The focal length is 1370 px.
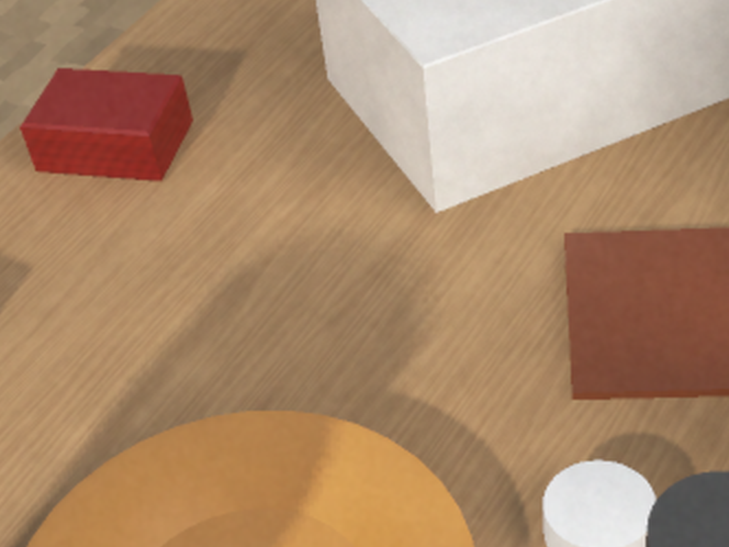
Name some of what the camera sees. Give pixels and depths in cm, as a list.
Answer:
- cap (598, 517): 42.2 cm

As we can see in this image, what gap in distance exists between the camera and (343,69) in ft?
1.986

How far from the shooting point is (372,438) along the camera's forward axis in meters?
0.453

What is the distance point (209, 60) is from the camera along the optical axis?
65.6 cm

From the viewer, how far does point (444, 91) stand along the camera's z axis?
1.713 feet

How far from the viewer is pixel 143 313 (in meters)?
0.535
